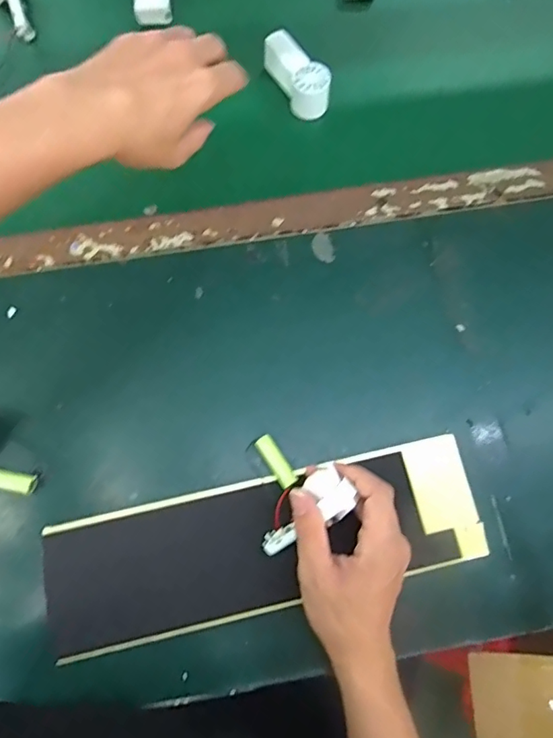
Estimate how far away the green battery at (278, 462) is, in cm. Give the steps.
Endpoints: (260, 437), (292, 485)
Real span ≈ 5.2 cm
Span in pixels = sqrt((292 - 260)^2 + (485 - 437)^2) = 58 px
Focal length ≈ 510 px
Distance from the camera = focal length * real span / span in pixels = 510 * 5.2 / 58 = 45.7 cm
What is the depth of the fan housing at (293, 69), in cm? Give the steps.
Endpoints: (272, 32), (323, 115)
Real span ≈ 10.6 cm
Span in pixels = sqrt((323 - 272)^2 + (115 - 32)^2) = 97 px
Distance from the camera = focal length * real span / span in pixels = 510 * 10.6 / 97 = 55.7 cm
